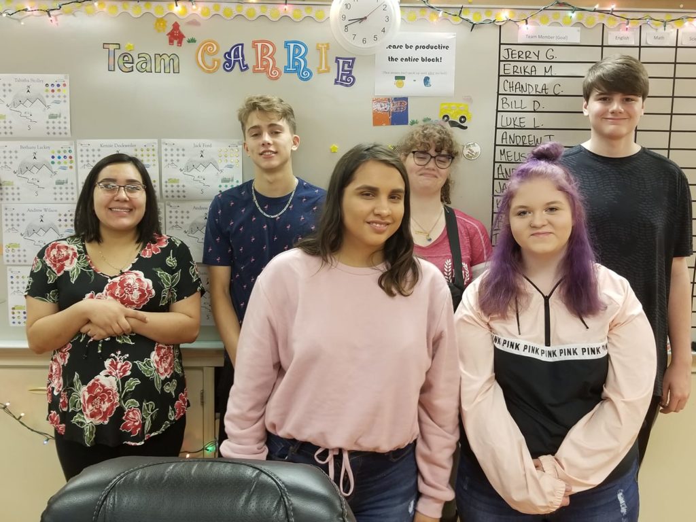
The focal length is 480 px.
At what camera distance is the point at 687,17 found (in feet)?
6.39

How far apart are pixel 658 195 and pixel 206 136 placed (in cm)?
170

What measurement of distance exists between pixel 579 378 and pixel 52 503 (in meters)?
1.17

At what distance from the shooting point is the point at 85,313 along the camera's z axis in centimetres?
154

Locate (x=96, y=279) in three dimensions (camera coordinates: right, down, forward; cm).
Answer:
(-82, 6, 159)

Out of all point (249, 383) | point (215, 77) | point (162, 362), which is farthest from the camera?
point (215, 77)

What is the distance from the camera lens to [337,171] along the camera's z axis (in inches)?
48.4

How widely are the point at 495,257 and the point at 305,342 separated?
23.9 inches

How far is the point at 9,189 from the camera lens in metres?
1.99

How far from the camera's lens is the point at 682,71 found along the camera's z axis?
1.96 meters

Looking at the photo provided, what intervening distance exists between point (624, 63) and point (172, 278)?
1706 mm

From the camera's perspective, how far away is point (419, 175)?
1.82 metres

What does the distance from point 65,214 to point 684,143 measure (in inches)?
101

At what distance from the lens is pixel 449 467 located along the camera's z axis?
1.29 meters

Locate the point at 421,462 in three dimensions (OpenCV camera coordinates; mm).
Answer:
(198, 542, 1305)

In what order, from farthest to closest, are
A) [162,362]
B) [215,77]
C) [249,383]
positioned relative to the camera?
[215,77]
[162,362]
[249,383]

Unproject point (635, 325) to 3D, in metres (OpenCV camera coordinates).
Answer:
(0.76, 0.17, 1.27)

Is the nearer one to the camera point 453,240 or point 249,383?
point 249,383

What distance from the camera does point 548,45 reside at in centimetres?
195

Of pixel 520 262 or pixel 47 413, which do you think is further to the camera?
pixel 47 413

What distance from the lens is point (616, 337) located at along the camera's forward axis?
127 centimetres

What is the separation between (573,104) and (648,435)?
4.47 ft
